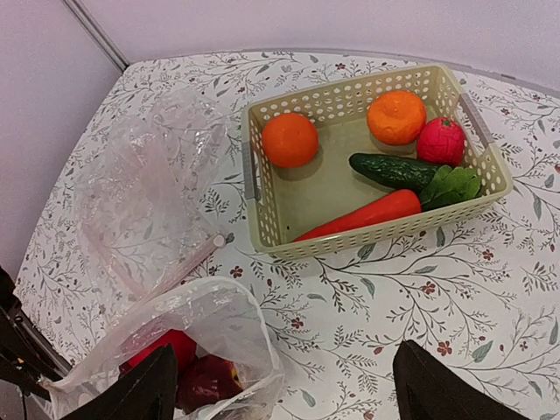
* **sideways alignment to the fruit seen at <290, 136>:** right 0.5 inches
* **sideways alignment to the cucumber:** right 5.5 inches
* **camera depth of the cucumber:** 13.5 inches
